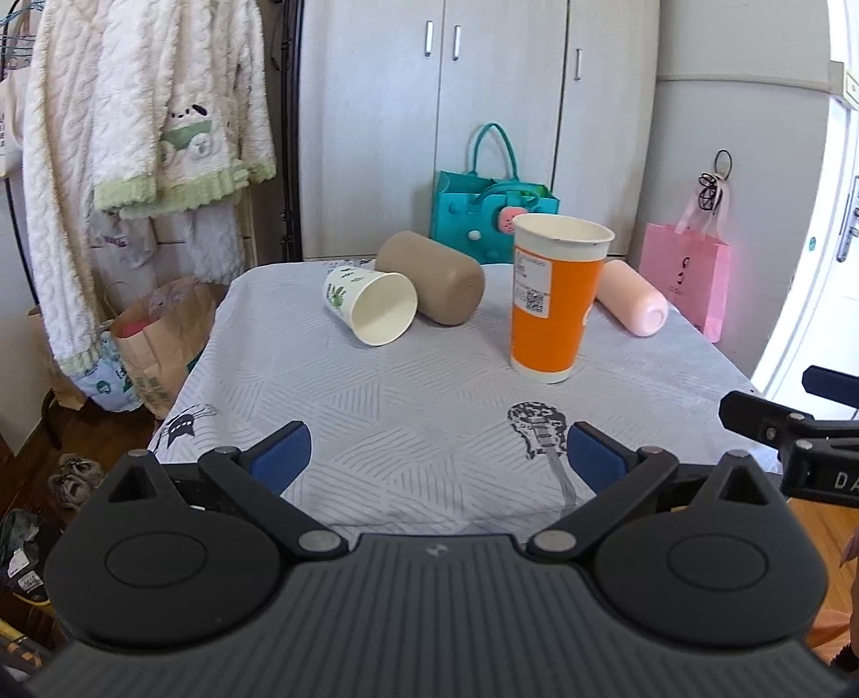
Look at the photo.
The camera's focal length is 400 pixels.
how far apart the orange cup located at (555, 300) and the desk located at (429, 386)
[a] 8.4 cm [b] 5.9 cm [c] 12.0 cm
c
Sanity check: how long is the orange cup located at (555, 300) really?
[a] 13.8 cm [b] 9.1 cm
a
Could you check which is nearer to the camera, the white paper cup located at (376, 306) or the orange cup located at (555, 300)?
[a] the white paper cup [b] the orange cup
b
